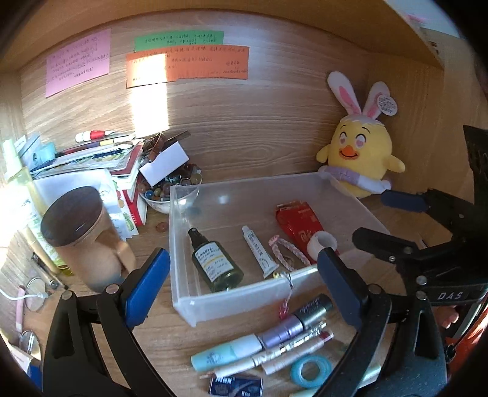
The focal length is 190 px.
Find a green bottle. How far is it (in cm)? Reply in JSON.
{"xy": [221, 273], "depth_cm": 17.8}
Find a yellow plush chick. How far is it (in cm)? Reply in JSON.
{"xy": [358, 153], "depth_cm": 30.6}
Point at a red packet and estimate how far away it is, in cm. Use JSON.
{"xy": [297, 219], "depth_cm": 27.6}
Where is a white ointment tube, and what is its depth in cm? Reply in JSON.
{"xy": [268, 265], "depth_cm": 22.0}
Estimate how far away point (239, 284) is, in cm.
21.1
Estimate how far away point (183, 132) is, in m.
0.294
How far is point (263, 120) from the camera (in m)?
0.343
